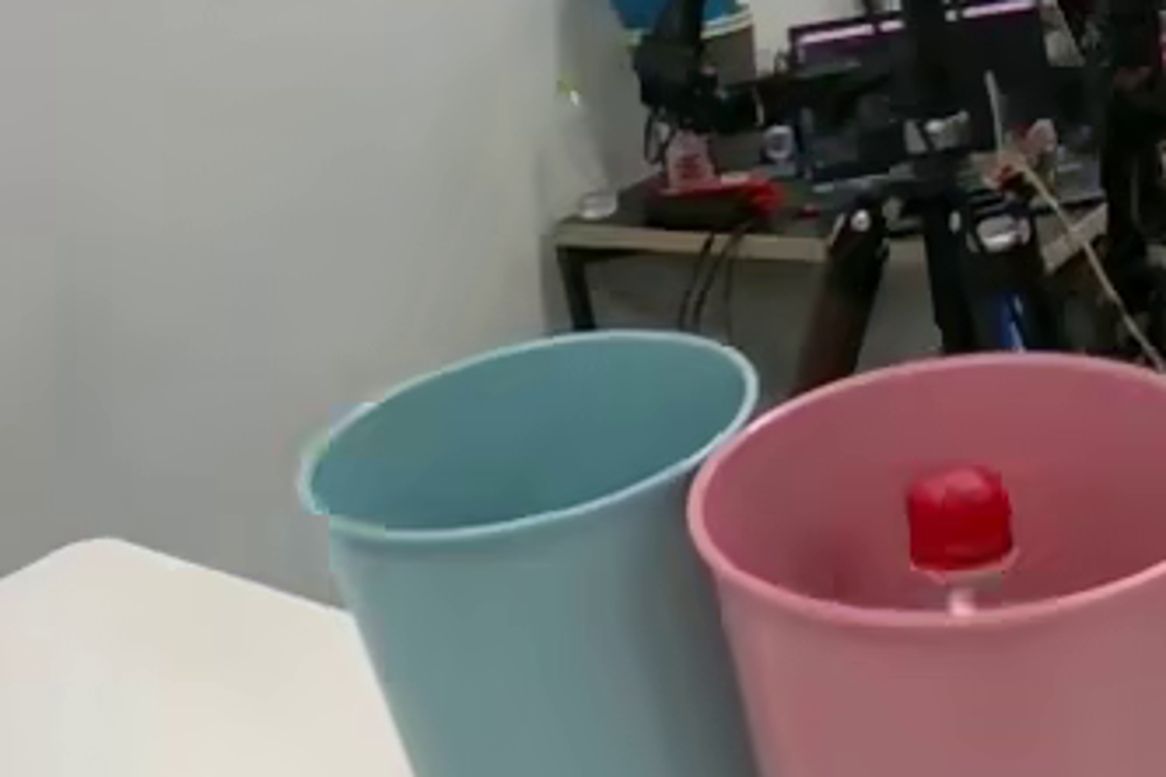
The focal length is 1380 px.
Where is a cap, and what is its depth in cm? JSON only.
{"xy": [957, 516], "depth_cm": 40.9}
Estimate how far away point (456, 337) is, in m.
1.95
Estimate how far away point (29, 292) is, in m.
1.46
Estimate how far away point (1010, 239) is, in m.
0.92
